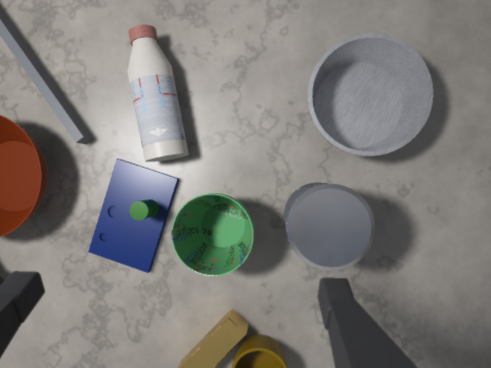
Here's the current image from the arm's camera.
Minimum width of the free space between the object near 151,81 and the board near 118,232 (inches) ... 0.4 inches
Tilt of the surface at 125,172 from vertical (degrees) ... 90°
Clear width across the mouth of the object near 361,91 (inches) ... 4.3 inches
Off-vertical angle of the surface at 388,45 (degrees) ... 9°
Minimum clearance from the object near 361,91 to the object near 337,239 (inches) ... 1.3 inches
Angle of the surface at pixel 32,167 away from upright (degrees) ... 90°
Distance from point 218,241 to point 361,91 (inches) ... 9.2 inches
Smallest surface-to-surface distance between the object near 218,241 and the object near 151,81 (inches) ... 2.1 inches
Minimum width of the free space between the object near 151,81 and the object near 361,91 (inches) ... 5.4 inches
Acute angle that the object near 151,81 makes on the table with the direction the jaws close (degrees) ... 78°
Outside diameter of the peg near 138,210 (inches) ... 0.8 inches
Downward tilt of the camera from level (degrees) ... 85°
